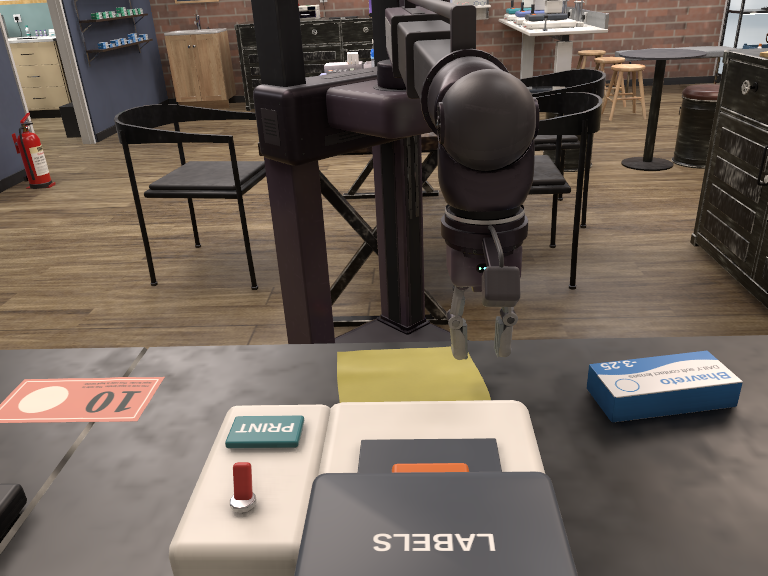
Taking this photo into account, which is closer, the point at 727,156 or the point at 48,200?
the point at 727,156

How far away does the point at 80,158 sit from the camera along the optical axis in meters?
5.383

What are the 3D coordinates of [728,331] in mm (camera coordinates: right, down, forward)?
(1286, 162, 2356)

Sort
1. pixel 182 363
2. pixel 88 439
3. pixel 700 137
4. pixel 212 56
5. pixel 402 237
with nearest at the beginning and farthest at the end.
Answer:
pixel 88 439, pixel 182 363, pixel 402 237, pixel 700 137, pixel 212 56

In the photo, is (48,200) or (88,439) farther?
(48,200)

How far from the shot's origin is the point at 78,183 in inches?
183.52

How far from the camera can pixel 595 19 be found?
214.04 inches

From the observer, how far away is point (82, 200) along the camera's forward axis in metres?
4.266

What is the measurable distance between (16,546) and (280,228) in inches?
47.23

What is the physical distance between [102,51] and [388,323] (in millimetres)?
5075

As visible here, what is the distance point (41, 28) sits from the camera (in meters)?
7.368

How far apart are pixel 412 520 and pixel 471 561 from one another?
0.108ft

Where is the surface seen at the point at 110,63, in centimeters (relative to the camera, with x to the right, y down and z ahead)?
(-270.0, -221.6, 623.3)

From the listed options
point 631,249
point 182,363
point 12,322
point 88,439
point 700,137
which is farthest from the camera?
point 700,137

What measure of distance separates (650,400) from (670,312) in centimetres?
219.9

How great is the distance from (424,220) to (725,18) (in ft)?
18.220

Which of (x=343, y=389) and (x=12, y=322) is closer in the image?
(x=343, y=389)

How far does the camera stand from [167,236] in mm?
3558

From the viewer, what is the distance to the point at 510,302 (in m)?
0.430

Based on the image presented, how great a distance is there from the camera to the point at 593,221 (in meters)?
3.457

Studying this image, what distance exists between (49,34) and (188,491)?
826.5cm

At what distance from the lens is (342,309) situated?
2.660 m

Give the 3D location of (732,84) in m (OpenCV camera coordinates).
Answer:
(1.480, -0.864, 2.682)
